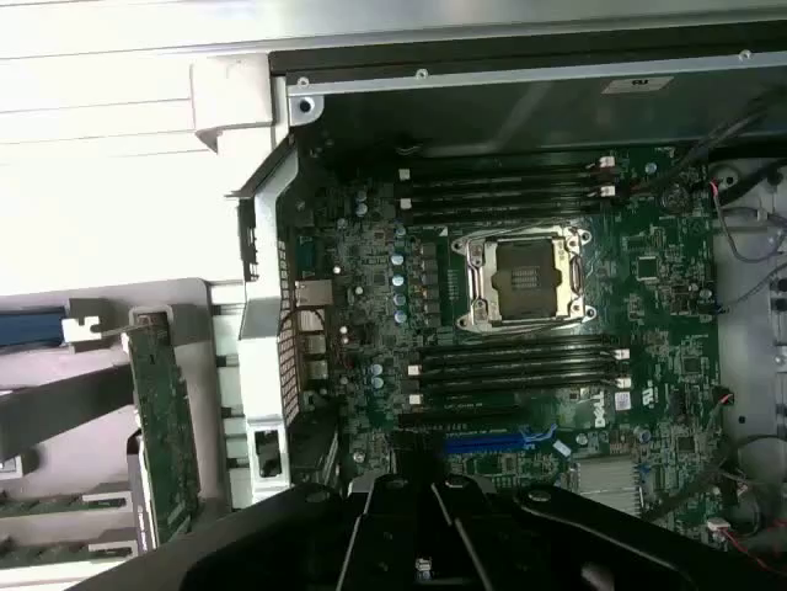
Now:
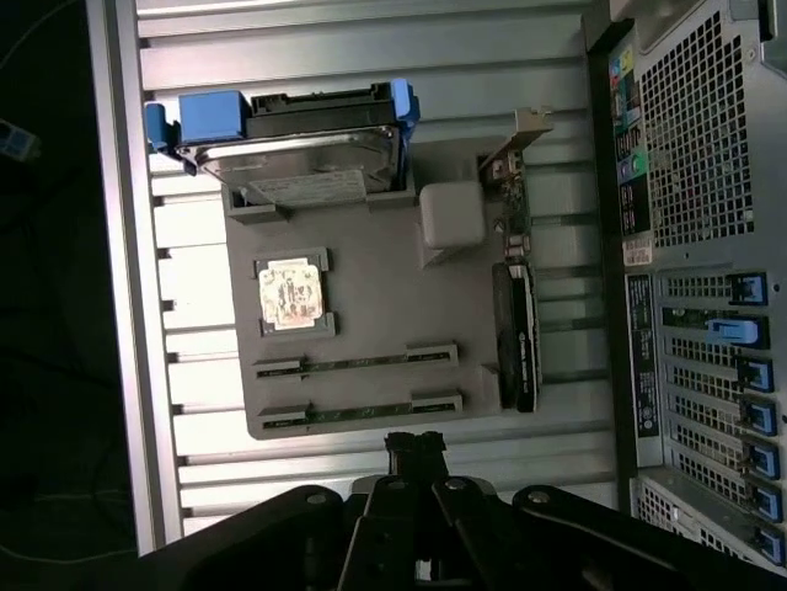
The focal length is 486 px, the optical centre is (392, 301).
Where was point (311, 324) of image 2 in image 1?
out of view
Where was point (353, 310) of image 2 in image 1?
[48, 450]
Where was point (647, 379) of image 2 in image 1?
hidden
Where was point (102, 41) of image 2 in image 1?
out of view
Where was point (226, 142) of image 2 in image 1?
out of view
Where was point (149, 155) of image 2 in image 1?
out of view
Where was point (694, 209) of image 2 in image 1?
hidden
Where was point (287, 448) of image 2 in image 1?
out of view
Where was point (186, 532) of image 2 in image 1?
out of view
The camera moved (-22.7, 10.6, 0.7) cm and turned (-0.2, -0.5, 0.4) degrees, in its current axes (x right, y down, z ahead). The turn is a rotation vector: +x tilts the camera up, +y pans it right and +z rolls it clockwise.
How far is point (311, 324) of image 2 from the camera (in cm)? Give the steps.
Same point in image 1: out of view, so can't triangulate
Estimated depth ≈ 34.4 cm
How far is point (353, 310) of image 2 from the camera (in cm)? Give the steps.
Same point in image 1: (48, 450)
Lens distortion: small
Corrected for the turn = (48, 450) rotated by (0.2, 0.5, -0.4) degrees = (56, 450)
Shift in x = 56 − 353 = -297 px
Pixels from centre = 56 − 392 = -336 px
Depth = (focal length × move right − pixels from centre × move ahead) / shift = (486 × (-22.7) − (-336) × 0.7) / (-297) = (-11032.2 − (-235.2)) / (-297) = -10797 / (-297) = 36.4 cm
